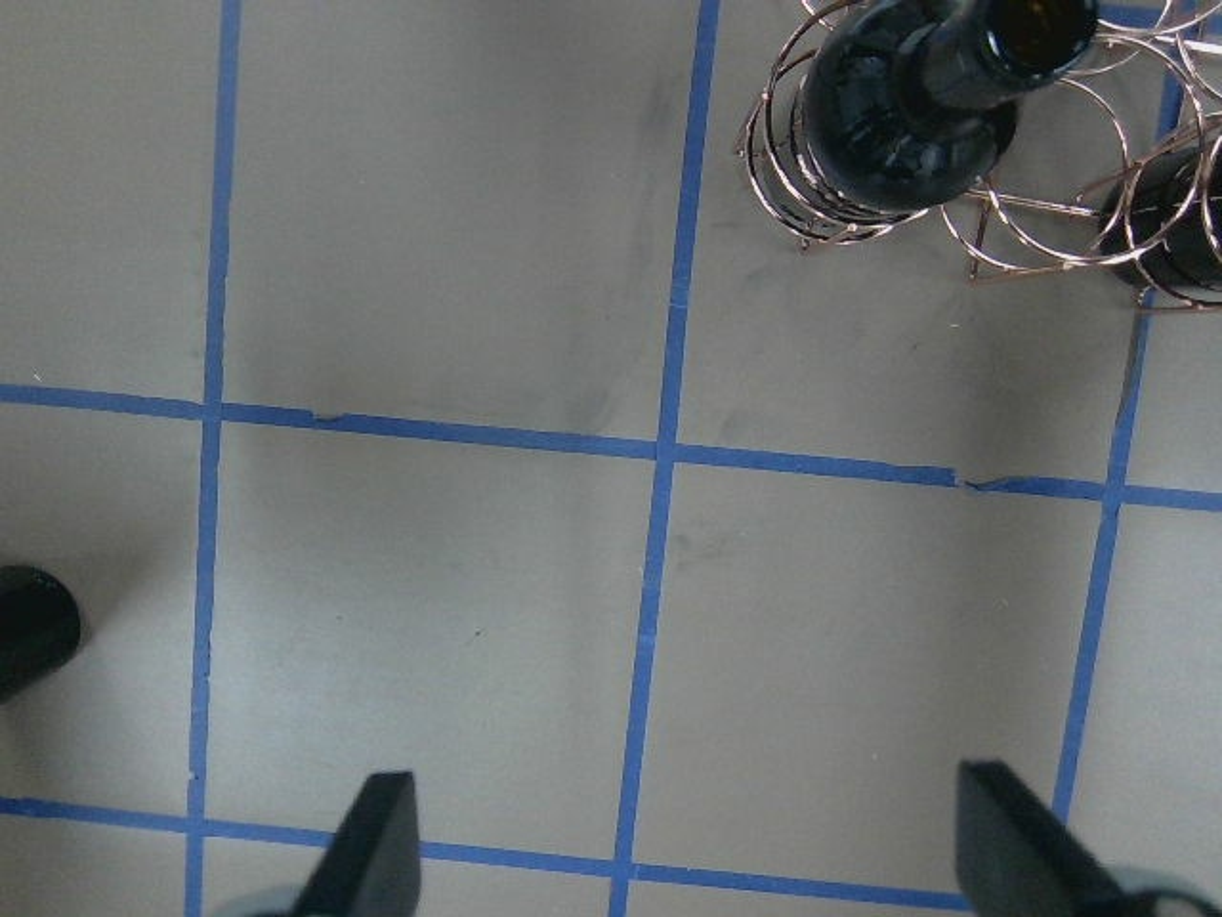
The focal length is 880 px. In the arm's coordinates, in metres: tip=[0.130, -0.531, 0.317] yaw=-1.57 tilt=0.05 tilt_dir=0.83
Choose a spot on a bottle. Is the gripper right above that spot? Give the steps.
Bottle: at (905, 104)
Spot straight below the gripper: (660, 531)
Gap right in the picture ≈ 0.073 m
Gap up in the picture ≈ 0.159 m
Picture right, in the arm's axes = (cos(yaw), sin(yaw)) = (cos(-1.57), sin(-1.57)) = (0.001, -1.000)
Picture up, in the arm's axes = (-sin(yaw), cos(yaw)) = (1.000, 0.001)
Move = gap right × picture right + gap up × picture up = 0.073 × (0.001, -1.000) + 0.159 × (1.000, 0.001) = (0.159, -0.073) m
New position = tip + move = (0.130, -0.531) + (0.159, -0.073) = (0.289, -0.604) m
Distance to move = √(0.159² + (-0.073)²) = 0.175 m
Lined up (within 0.02 m)? 0.175 ≥ 0.02, so no
